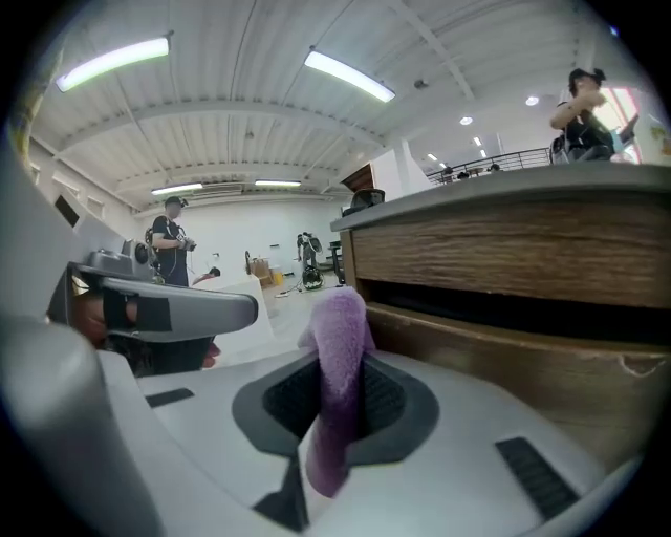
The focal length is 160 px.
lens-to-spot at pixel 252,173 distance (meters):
3.0
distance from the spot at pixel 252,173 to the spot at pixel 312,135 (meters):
1.6
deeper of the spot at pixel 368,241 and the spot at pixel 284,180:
spot at pixel 284,180
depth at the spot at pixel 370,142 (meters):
2.6
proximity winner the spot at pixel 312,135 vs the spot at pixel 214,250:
spot at pixel 312,135
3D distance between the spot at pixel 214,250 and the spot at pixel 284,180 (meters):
2.6
